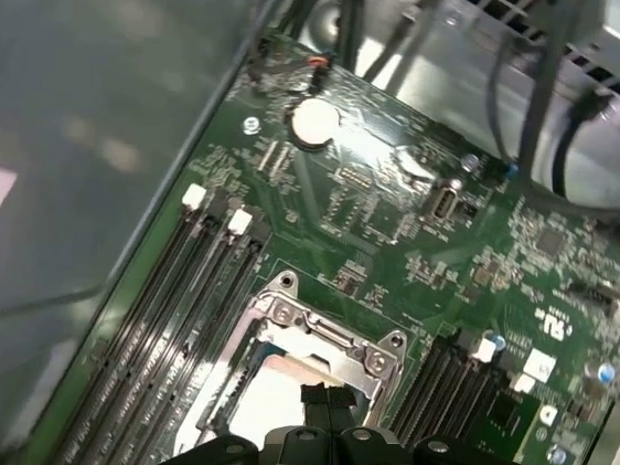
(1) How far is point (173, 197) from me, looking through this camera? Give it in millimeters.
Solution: 188
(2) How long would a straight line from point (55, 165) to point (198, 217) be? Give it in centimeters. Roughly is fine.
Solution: 9
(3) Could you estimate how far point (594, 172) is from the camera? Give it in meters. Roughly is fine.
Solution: 0.23
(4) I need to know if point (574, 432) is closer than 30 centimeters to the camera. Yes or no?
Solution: yes
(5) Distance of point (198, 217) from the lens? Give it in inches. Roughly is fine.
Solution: 7
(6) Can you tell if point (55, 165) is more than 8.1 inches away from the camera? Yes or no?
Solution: no
